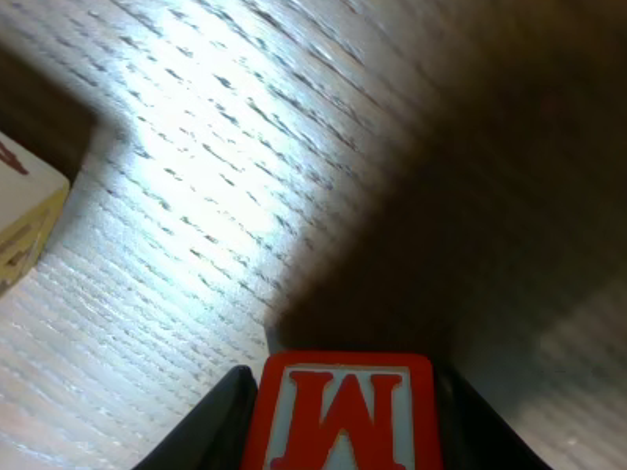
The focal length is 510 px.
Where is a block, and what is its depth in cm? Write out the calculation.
Location: (344, 436)
Opposite edges: (250, 428), (437, 428)
Apparent size = 437 - 250 = 187 px
Actual size: about 2.8 cm
Distance = focal length * actual size / apparent size = 510 * 2.8 / 187 = 7.6 cm
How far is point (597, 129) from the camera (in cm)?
6.7
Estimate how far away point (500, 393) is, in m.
0.095
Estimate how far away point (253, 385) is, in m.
0.088
